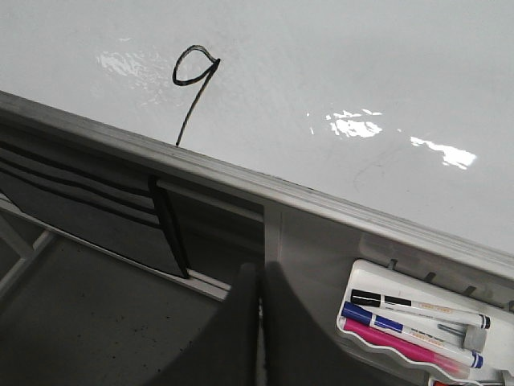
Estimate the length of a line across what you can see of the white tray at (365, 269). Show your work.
Actual size ≈ 8.9 cm
Edges: (416, 367), (444, 289)
Size in the image = √((444 − 416)² + (367 − 289)²) = 83 px
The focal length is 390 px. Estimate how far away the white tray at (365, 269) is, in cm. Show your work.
Depth = focal length × actual size ÷ size in the image = 390 × 8.9 ÷ 83 = 41.8 cm
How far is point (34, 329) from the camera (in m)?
1.109
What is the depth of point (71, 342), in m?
1.083
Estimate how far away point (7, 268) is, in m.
1.120
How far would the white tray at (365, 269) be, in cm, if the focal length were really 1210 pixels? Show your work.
Depth = focal length × actual size ÷ size in the image = 1210 × 8.9 ÷ 83 = 129.7 cm
